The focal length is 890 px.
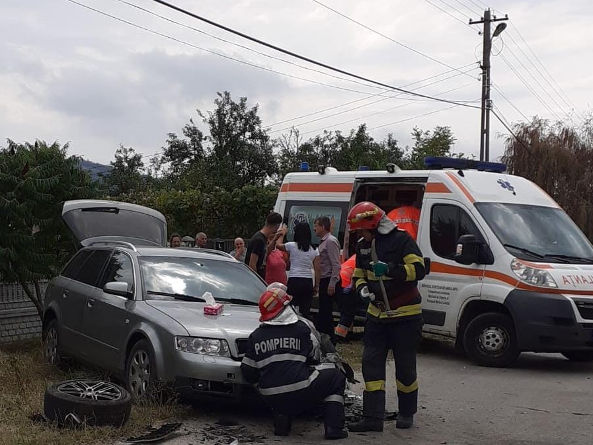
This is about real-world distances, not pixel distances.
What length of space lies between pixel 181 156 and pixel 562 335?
35.1 meters

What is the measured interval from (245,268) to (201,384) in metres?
2.39

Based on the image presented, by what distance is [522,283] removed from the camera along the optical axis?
36.9 ft

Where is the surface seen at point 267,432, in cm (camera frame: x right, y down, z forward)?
(-24, 172, 734)

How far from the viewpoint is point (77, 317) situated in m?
9.65

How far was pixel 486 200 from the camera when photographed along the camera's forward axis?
12.1 m

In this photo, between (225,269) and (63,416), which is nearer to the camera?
(63,416)

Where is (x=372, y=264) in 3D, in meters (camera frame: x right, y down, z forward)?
(0.64, 0.35, 7.65)

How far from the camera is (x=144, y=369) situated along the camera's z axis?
8.05 metres

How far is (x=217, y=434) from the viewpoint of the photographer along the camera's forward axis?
714 cm

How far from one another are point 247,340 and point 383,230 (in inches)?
59.4

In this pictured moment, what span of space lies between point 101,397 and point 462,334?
5.90 m

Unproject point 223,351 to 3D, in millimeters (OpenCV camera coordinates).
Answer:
(-625, 1108, 7634)

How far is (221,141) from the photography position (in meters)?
43.0

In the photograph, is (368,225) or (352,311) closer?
(368,225)

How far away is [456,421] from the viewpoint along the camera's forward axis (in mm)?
8045

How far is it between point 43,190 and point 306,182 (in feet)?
13.9

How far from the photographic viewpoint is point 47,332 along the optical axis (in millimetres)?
10472

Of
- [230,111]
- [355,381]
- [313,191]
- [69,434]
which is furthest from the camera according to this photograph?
[230,111]

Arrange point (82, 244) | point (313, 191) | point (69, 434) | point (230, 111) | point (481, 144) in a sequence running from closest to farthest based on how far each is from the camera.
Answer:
point (69, 434), point (82, 244), point (313, 191), point (481, 144), point (230, 111)

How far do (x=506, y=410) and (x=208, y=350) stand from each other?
2.99 m

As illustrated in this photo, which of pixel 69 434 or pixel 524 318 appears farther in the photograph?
pixel 524 318

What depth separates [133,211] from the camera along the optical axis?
12926mm
